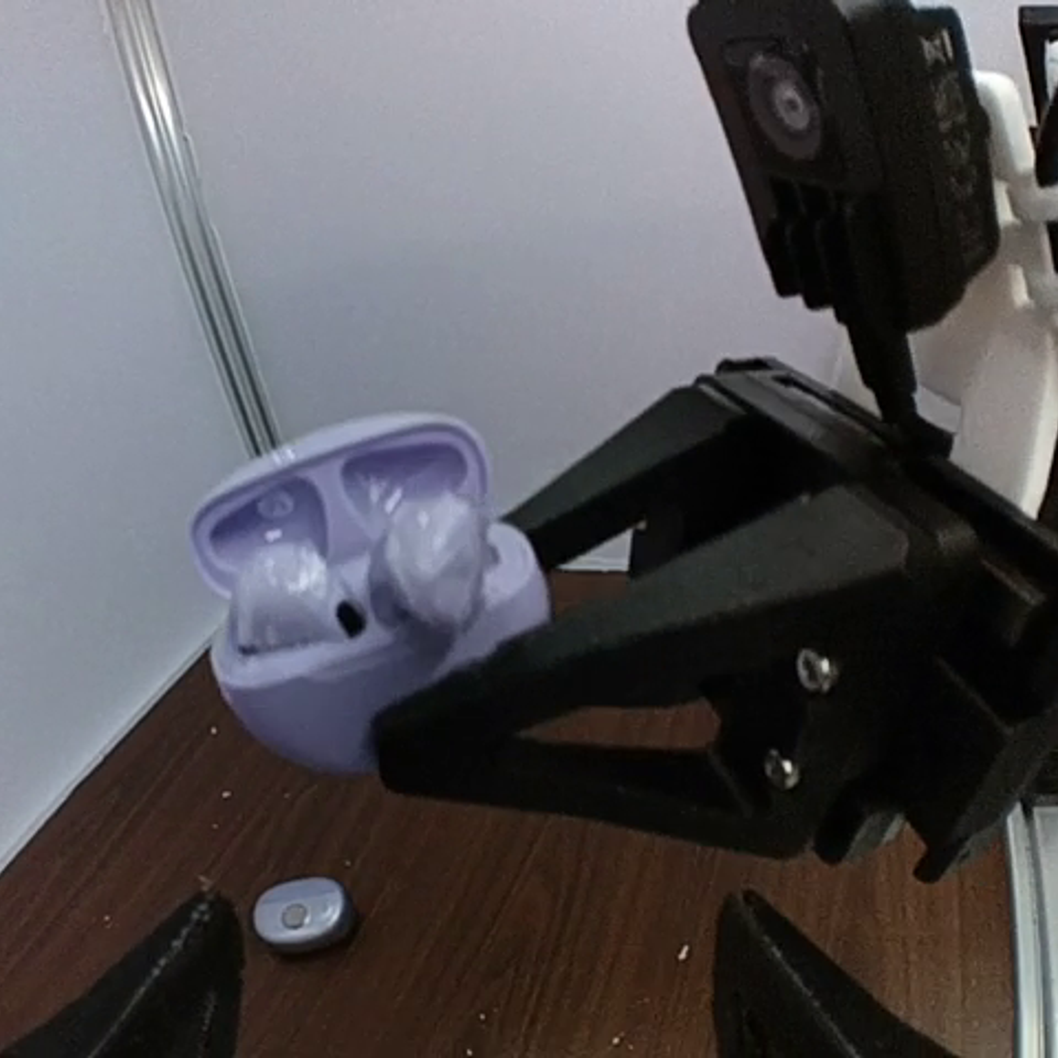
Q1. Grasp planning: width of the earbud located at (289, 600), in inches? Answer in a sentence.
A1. Side to side, the width of the earbud located at (289, 600) is about 0.6 inches.

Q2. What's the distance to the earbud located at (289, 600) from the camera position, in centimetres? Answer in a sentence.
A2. The depth of the earbud located at (289, 600) is 9.6 centimetres.

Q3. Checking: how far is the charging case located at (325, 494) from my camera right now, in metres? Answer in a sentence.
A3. The z-distance from the camera to the charging case located at (325, 494) is 0.106 metres.

